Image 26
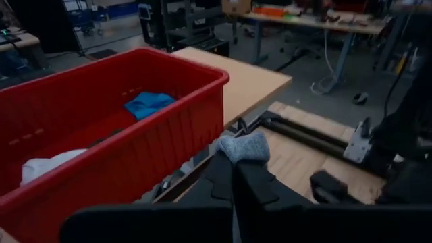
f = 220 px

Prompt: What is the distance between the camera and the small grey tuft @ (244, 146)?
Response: about 3.9 inches

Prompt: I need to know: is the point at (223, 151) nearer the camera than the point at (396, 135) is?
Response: yes

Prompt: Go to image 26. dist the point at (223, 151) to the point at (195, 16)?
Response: about 140.1 inches

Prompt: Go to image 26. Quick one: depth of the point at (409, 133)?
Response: about 19.5 inches

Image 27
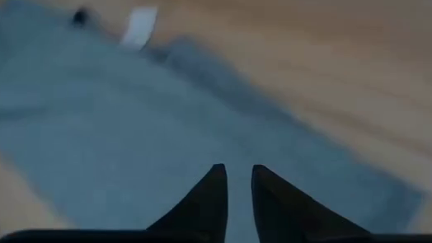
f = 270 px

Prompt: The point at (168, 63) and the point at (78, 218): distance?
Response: about 7.2 inches

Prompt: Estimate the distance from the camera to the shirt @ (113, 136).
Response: about 11.0 inches

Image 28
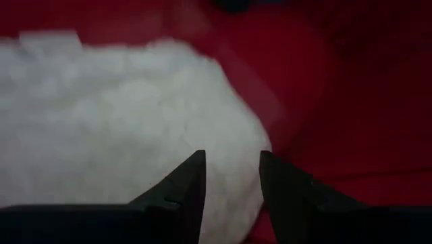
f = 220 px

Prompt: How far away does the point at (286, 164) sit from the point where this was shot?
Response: about 3.5 inches

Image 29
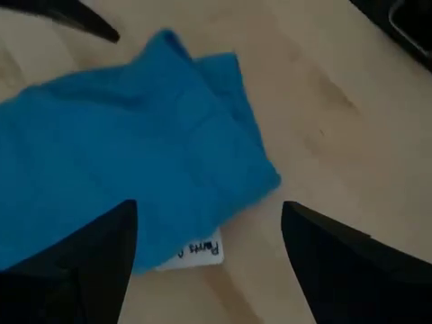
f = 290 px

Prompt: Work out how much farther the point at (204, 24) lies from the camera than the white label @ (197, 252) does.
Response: about 1.9 inches

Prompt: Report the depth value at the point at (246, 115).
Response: about 8.1 inches

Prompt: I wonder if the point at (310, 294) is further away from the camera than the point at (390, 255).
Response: yes

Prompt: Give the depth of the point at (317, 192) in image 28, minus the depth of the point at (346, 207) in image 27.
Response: -4.9 inches

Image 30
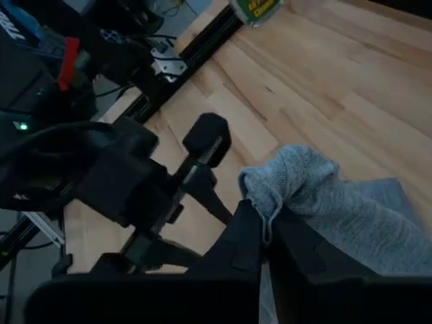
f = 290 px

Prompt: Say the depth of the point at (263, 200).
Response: about 3.9 inches

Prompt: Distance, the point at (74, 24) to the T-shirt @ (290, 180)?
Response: about 20.1 inches

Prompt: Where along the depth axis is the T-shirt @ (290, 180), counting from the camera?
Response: about 4.3 inches

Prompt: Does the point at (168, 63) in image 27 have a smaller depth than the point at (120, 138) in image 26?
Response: yes

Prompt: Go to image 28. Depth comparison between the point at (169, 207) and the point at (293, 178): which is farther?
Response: the point at (293, 178)

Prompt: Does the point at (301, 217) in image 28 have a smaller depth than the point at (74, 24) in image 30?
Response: yes

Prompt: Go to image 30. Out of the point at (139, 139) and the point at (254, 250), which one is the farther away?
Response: the point at (139, 139)

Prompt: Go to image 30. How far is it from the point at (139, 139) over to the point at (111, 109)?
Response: about 25.3 inches

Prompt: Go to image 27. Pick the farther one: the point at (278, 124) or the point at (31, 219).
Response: the point at (31, 219)

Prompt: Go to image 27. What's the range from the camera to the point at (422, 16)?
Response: about 8.0 inches

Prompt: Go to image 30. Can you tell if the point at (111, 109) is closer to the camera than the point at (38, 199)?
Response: no

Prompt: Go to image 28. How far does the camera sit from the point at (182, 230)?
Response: about 2.3 inches

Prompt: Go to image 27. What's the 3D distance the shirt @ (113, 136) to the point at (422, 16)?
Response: about 11.4 inches

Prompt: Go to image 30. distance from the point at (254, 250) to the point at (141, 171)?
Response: about 6.3 inches

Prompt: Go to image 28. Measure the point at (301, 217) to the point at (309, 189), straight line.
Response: about 0.3 inches

